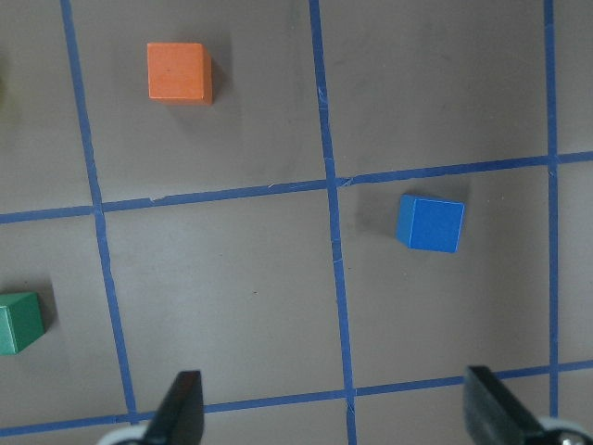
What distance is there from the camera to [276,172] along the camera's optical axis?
447mm

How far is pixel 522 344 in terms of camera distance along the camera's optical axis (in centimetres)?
48.7

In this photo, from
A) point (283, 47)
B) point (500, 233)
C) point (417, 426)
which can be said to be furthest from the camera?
point (417, 426)

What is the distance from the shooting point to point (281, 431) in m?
0.49

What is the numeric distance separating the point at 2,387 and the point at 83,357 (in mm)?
99

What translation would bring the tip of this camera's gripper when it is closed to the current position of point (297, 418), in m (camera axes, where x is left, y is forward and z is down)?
(0.016, 0.331, 0.168)

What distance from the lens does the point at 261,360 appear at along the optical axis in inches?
18.82

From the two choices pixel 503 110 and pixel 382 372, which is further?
pixel 382 372

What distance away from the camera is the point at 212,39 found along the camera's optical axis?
16.74 inches

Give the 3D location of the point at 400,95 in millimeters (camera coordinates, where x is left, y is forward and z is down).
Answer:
(-101, 440, -127)

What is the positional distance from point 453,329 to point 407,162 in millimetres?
195

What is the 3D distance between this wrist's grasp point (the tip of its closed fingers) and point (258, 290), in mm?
312

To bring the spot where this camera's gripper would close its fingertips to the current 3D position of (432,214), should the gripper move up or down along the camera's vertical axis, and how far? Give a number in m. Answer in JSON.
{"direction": "up", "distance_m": 0.065}

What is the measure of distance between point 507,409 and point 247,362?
395 mm

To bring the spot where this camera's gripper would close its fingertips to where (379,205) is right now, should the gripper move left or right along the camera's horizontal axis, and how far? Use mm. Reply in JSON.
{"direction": "right", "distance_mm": 72}

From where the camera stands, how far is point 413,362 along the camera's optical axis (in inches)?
19.12

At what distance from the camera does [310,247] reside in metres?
0.46

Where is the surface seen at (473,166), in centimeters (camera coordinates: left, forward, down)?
(-18.2, 45.4, -5.6)

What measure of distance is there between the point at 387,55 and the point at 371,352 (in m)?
0.32

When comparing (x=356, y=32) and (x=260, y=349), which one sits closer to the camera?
(x=356, y=32)

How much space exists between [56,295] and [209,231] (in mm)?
180

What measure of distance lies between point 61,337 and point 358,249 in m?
0.34

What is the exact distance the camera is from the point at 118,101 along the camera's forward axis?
431 mm

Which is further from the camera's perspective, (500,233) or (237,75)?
(500,233)

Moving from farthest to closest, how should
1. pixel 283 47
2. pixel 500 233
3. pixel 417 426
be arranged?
pixel 417 426 → pixel 500 233 → pixel 283 47

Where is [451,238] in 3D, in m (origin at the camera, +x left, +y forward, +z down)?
(-0.145, 0.415, 0.019)

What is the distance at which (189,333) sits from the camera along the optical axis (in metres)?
0.47
